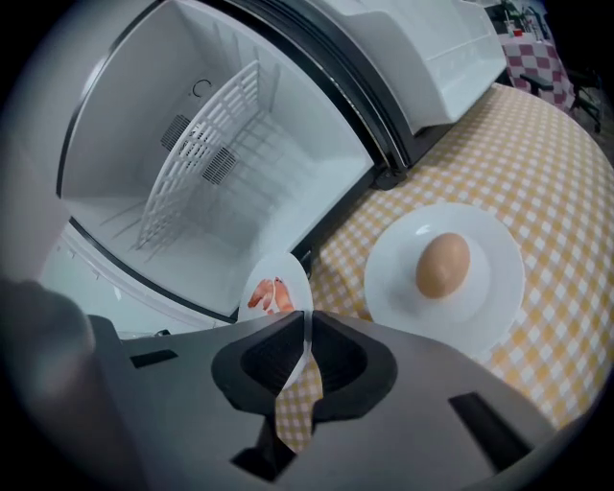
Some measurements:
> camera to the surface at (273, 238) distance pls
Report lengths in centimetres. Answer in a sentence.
Relative to the camera, the surface at (273, 238) sits at a depth of 26.5 centimetres.
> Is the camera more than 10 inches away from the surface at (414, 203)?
No.
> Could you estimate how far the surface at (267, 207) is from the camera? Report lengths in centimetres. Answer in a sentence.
The surface at (267, 207) has a depth from the camera of 38.4 centimetres.
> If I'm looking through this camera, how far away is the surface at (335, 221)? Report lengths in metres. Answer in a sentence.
Looking through the camera, the surface at (335, 221) is about 0.221 metres away.
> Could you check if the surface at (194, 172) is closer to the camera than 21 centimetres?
No.
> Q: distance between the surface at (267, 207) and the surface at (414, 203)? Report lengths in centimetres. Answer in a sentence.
The direct distance between the surface at (267, 207) and the surface at (414, 203) works out to 33.9 centimetres.
